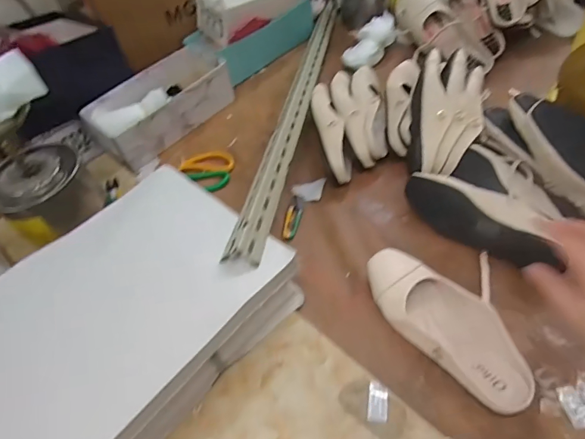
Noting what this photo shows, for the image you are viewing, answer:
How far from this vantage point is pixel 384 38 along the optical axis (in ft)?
2.794

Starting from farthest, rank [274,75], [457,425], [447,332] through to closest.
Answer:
[274,75] > [447,332] > [457,425]

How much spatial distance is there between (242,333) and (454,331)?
257 millimetres

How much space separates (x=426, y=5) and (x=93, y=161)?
0.705 meters

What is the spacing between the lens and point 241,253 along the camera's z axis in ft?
1.479

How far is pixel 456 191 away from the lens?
578 mm

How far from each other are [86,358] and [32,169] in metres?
0.279

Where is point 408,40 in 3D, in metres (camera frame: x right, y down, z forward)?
(0.263, -0.406, 0.907)

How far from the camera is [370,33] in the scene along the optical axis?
0.847m

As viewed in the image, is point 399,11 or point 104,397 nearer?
point 104,397

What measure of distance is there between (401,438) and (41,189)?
0.570 meters

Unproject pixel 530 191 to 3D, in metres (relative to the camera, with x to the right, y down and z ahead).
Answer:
(0.338, -0.039, 0.568)

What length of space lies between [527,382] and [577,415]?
6.0cm

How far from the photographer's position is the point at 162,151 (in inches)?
28.99

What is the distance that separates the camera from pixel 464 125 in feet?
2.046

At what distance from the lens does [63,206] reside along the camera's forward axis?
59.8cm

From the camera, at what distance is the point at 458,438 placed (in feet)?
1.394

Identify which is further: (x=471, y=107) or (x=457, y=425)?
(x=471, y=107)

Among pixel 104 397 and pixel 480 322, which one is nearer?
pixel 480 322

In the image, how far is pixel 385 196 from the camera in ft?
2.113

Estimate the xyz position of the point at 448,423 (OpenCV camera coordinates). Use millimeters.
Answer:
(169, 221, 434)

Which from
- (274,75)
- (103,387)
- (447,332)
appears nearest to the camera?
(447,332)

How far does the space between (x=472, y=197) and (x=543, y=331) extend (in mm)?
192
